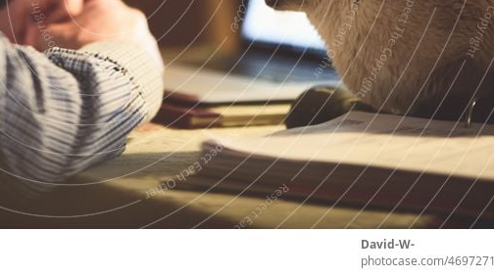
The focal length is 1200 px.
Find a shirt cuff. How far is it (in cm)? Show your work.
Position in the image: (135, 69)
Edges: (99, 41), (163, 99)
Span in pixels = √((163 − 99)² + (99 − 41)²) = 86 px
Actual span ≈ 7.5 cm
Depth = focal length × actual span / span in pixels = 1200 × 7.5 / 86 = 104.7 cm
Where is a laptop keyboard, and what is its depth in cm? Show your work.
Position in the image: (274, 69)
Edges: (204, 64), (336, 74)
Span in pixels = √((336 − 204)² + (74 − 64)²) = 132 px
Actual span ≈ 13.0 cm
Depth = focal length × actual span / span in pixels = 1200 × 13.0 / 132 = 118.2 cm
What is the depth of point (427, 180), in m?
0.954
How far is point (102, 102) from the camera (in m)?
0.980
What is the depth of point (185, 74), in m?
1.144
